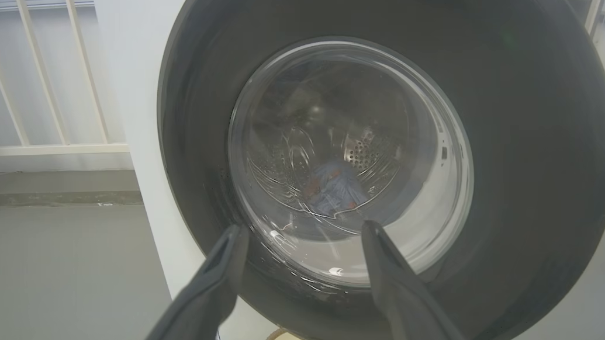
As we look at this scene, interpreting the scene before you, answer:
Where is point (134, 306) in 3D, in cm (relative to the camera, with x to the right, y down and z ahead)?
(-43.2, 35.4, 72.2)

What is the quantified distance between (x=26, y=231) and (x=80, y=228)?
197mm

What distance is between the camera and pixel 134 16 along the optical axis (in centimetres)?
34.0

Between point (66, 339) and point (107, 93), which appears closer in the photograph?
point (66, 339)

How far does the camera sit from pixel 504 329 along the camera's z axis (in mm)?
269

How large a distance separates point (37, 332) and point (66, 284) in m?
0.154

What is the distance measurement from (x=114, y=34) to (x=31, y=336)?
751mm

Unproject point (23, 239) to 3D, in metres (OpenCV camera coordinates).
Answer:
(-0.966, 0.239, 0.965)

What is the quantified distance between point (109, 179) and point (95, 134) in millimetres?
188

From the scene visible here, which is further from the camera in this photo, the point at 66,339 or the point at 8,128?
the point at 8,128

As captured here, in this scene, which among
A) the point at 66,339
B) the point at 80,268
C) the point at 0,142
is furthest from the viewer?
the point at 0,142

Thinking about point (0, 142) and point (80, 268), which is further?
point (0, 142)

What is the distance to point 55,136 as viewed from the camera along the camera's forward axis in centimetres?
108.0

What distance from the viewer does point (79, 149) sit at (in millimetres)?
1096

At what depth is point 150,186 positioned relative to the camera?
434 mm

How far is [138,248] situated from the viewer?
0.917m

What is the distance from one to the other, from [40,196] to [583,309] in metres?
1.800

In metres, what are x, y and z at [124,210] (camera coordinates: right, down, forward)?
(-0.701, 0.160, 1.128)

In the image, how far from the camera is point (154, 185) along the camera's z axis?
0.433 m

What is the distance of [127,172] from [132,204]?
0.139 m

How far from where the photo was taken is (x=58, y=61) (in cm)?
95.9

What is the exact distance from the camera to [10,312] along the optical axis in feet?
2.290

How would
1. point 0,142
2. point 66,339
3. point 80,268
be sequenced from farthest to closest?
1. point 0,142
2. point 80,268
3. point 66,339
